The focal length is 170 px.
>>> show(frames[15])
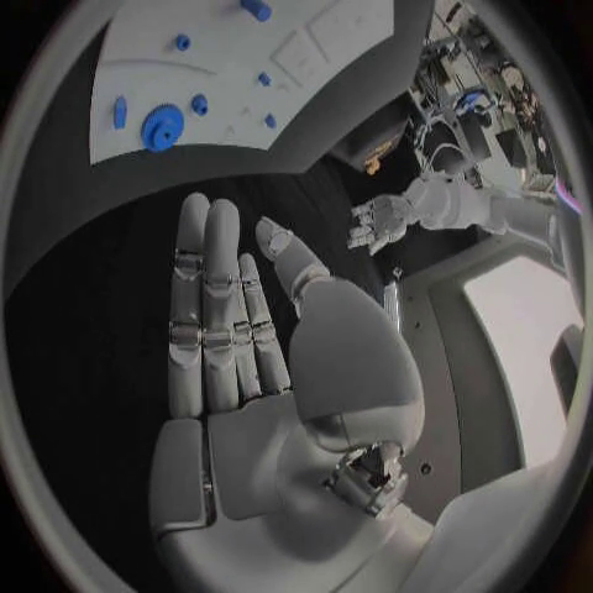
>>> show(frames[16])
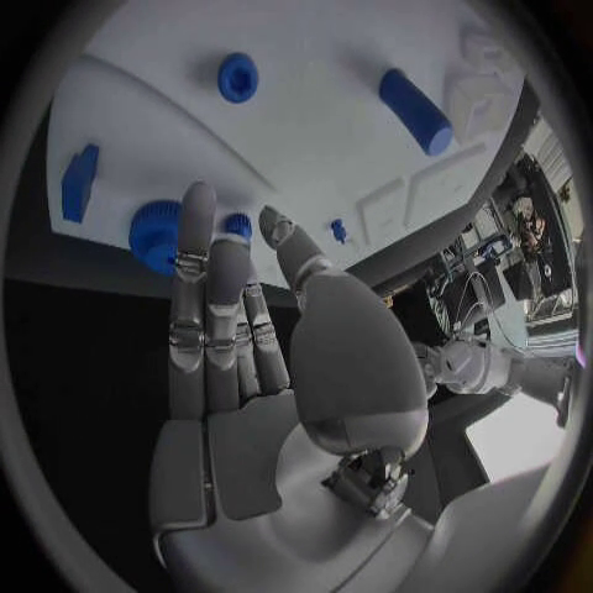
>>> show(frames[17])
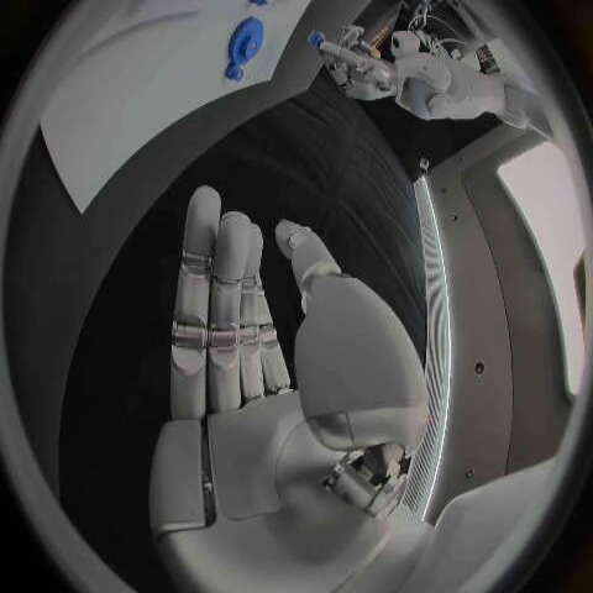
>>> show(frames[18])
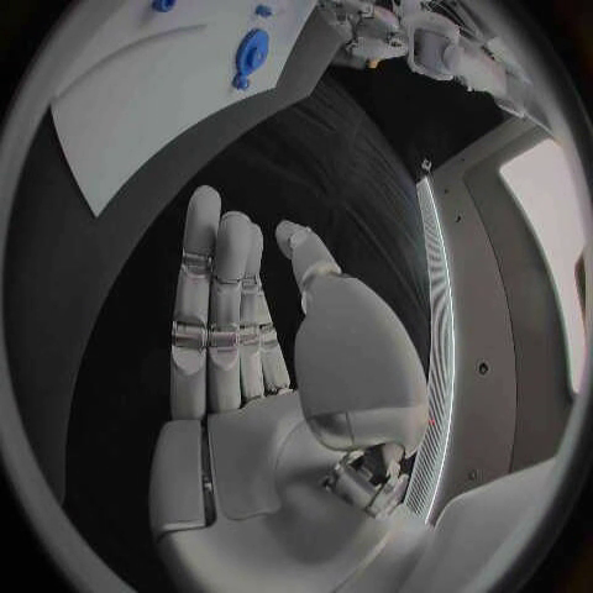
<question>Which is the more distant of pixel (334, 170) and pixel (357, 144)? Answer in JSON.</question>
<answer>{"result": "pixel (357, 144)"}</answer>
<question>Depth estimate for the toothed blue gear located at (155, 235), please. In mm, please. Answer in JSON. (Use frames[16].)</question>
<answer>{"result_mm": 88}</answer>
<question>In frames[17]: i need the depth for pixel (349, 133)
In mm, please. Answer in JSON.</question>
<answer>{"result_mm": 1098}</answer>
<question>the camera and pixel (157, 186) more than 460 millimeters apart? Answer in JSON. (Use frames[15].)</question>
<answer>{"result": false}</answer>
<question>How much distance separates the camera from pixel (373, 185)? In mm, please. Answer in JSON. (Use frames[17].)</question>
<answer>{"result_mm": 1075}</answer>
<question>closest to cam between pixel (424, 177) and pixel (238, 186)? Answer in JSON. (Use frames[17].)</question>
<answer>{"result": "pixel (238, 186)"}</answer>
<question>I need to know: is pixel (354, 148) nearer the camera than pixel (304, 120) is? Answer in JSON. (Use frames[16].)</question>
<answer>{"result": false}</answer>
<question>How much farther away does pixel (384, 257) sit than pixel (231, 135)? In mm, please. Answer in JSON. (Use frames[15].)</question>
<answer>{"result_mm": 2322}</answer>
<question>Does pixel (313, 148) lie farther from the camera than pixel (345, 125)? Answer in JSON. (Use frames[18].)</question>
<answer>{"result": false}</answer>
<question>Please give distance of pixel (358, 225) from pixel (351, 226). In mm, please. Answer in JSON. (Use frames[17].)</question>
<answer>{"result_mm": 71}</answer>
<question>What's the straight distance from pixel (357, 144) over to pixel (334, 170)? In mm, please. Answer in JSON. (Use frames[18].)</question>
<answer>{"result_mm": 605}</answer>
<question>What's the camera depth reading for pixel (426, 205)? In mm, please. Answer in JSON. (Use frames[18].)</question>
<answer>{"result_mm": 1688}</answer>
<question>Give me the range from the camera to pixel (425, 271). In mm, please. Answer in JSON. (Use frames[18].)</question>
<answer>{"result_mm": 1243}</answer>
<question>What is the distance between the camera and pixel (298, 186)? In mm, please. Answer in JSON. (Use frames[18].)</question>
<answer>{"result_mm": 684}</answer>
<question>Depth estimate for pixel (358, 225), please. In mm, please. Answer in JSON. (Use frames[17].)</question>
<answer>{"result_mm": 840}</answer>
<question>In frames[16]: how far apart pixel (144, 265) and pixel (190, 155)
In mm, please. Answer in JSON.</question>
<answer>{"result_mm": 120}</answer>
